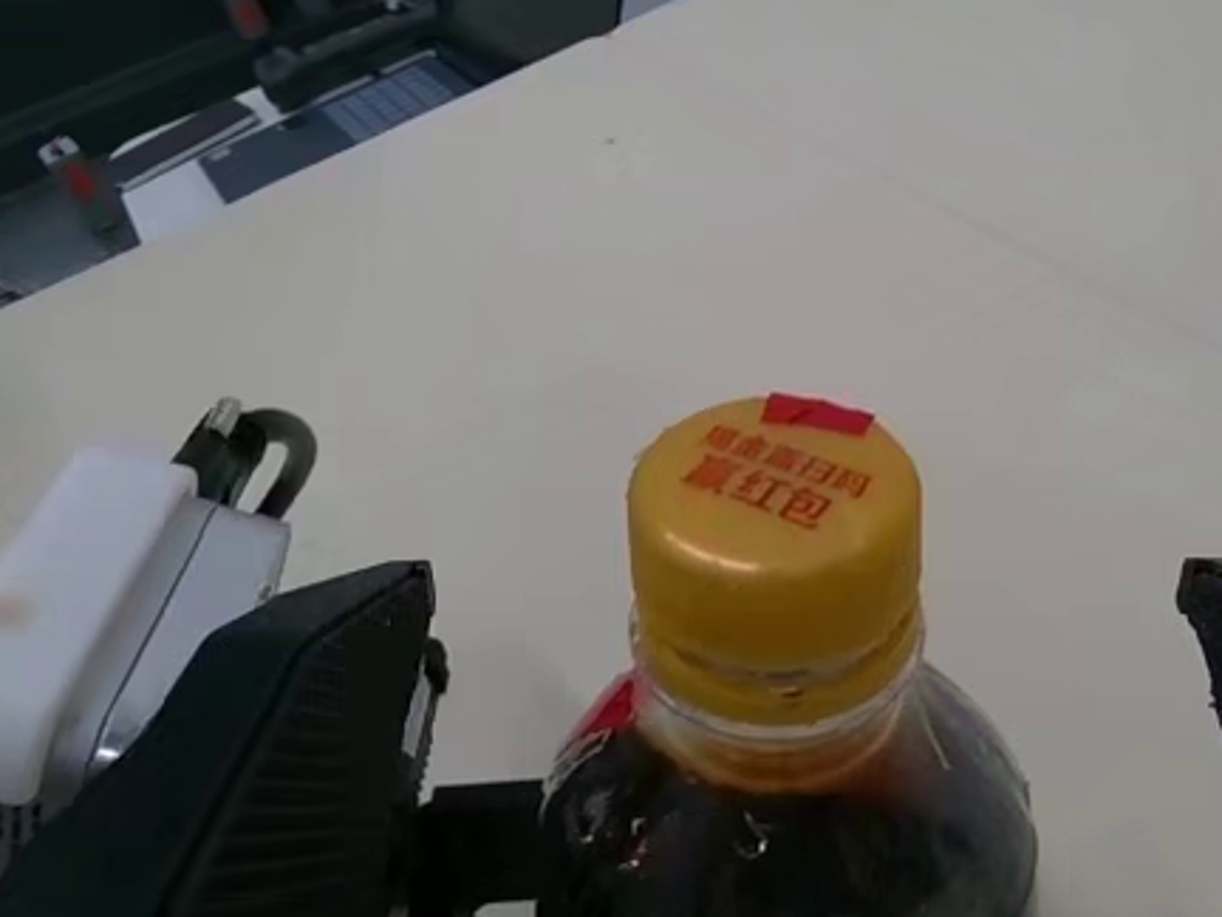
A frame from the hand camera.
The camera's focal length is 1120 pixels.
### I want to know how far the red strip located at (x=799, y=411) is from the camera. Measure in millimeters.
roughly 110 mm

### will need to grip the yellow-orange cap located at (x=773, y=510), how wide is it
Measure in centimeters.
roughly 2.6 cm

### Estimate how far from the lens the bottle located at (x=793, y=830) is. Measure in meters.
roughly 0.118 m

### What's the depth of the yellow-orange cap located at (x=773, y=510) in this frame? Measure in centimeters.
roughly 9.9 cm

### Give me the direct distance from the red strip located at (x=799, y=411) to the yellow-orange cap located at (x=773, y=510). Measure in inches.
roughly 0.6 in

